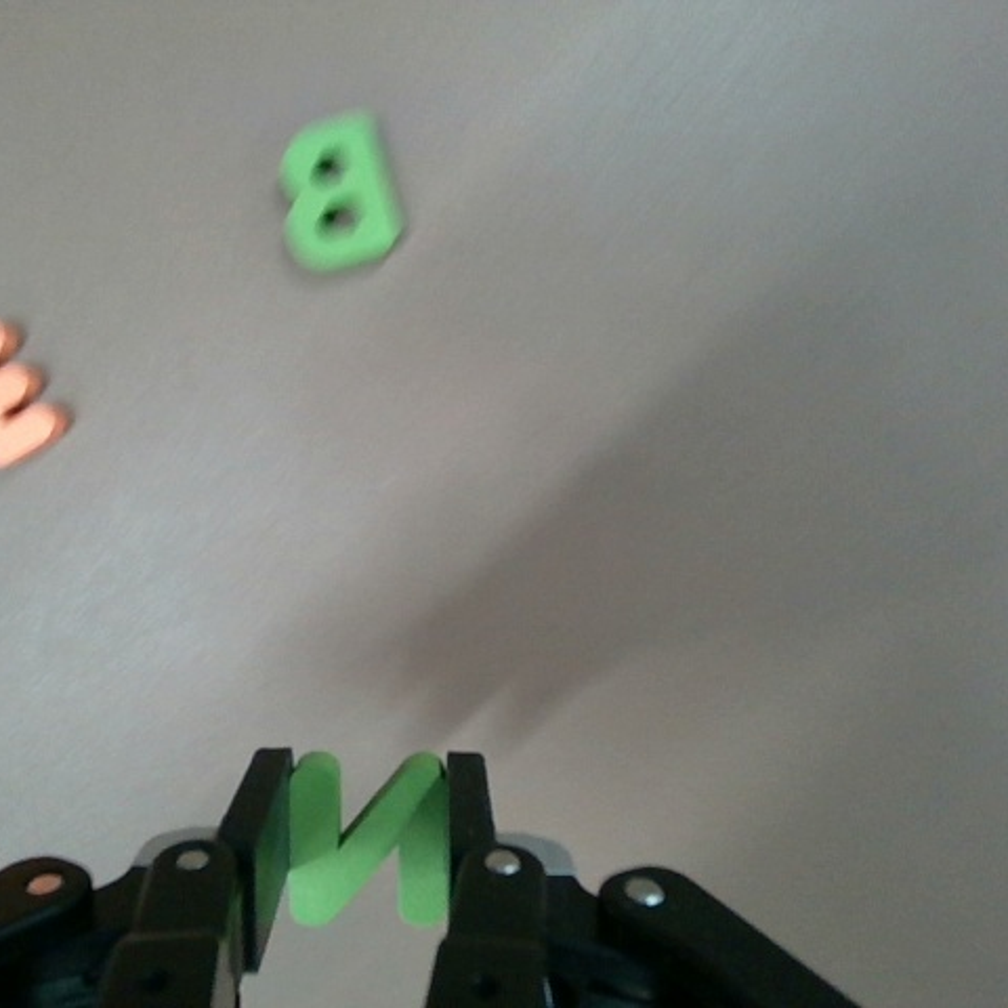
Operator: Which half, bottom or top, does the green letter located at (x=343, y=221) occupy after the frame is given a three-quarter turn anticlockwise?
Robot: Top
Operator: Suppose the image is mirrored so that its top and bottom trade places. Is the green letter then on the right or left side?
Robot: Left
